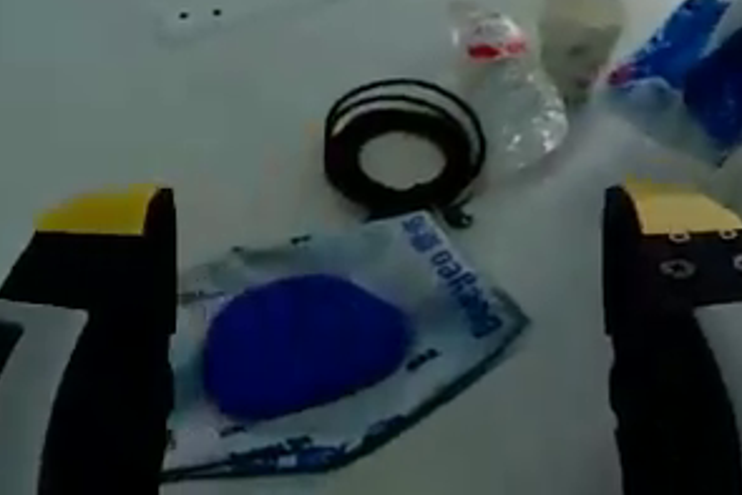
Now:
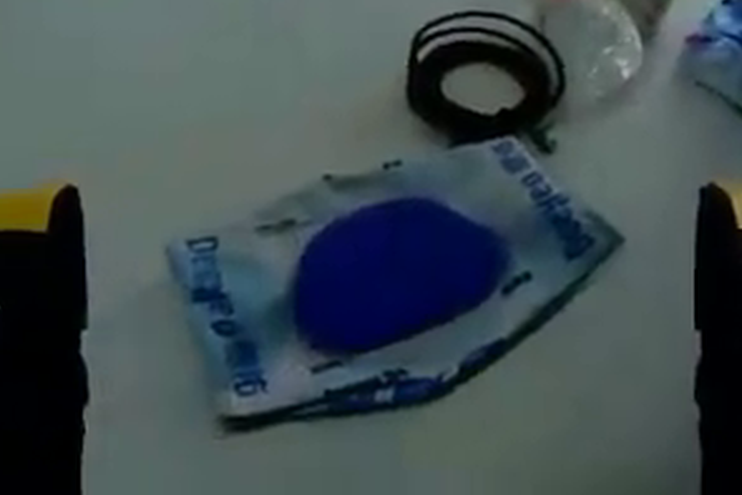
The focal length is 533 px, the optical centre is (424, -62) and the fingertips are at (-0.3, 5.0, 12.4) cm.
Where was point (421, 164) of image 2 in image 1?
[333, 239]
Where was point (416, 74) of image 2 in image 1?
[332, 145]
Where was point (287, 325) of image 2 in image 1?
[196, 389]
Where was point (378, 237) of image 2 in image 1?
[285, 311]
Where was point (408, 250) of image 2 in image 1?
[314, 324]
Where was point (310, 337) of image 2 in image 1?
[219, 402]
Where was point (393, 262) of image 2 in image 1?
[300, 335]
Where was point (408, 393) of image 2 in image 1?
[310, 460]
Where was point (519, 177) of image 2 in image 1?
[429, 255]
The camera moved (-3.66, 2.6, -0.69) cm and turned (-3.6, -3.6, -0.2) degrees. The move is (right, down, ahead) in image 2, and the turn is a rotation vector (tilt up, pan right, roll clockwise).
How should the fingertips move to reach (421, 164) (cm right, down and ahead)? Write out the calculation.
In image 1: (333, 239)
Lens distortion: too large to triangulate
Estimated depth: about 29.8 cm
Right of the camera: about -0.2 cm
Down from the camera: about 13.5 cm
Offset = (right, down, depth) - fingertips = (-0.2, 13.5, 29.8) - (-0.3, 5.0, 12.4) = (0.1, 8.5, 17.4) cm
Is that point where the fingertips would close? no
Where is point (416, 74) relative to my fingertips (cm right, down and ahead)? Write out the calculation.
In image 1: (332, 145)
Lens distortion: too large to triangulate
Estimated depth: about 37.0 cm
Right of the camera: about -0.6 cm
Down from the camera: about 9.6 cm
Offset = (right, down, depth) - fingertips = (-0.6, 9.6, 37.0) - (-0.3, 5.0, 12.4) = (-0.3, 4.6, 24.6) cm
Is that point where the fingertips would close? no
